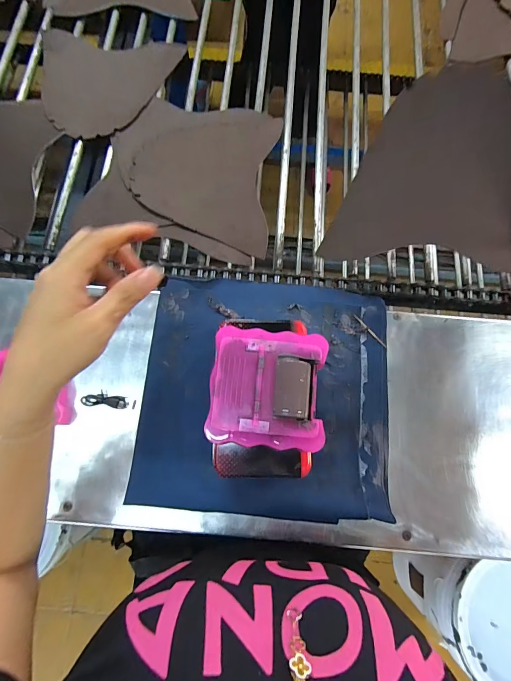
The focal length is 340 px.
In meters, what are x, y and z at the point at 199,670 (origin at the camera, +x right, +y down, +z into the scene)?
(-0.032, 0.187, 0.190)

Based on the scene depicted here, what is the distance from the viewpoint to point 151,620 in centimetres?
22.0

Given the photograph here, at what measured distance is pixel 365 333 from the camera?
0.453 metres

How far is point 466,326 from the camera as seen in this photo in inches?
18.17

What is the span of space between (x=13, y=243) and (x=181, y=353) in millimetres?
312

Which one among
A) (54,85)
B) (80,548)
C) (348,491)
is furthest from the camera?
(80,548)

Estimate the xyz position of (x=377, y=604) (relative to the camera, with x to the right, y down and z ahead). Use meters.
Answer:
(0.088, 0.191, 0.242)

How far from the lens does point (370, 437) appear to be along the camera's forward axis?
42.0 cm

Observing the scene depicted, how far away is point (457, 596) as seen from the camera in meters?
0.722

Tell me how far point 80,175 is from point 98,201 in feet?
0.266

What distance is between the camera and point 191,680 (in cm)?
18.5

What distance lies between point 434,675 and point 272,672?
0.334 feet

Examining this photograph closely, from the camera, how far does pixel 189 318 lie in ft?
1.482

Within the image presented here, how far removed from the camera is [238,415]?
29.9cm

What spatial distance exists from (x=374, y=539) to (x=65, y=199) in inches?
25.45

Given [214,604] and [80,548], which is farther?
[80,548]

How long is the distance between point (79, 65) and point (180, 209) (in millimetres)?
354

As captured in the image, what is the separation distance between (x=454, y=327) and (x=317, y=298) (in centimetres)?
19.2

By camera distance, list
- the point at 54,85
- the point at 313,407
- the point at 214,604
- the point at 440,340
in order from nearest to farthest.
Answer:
1. the point at 214,604
2. the point at 313,407
3. the point at 440,340
4. the point at 54,85

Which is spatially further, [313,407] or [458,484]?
[458,484]

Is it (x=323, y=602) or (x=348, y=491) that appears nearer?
(x=323, y=602)

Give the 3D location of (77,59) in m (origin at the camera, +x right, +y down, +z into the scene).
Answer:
(-0.318, -0.501, 0.597)

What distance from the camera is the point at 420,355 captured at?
1.476 feet
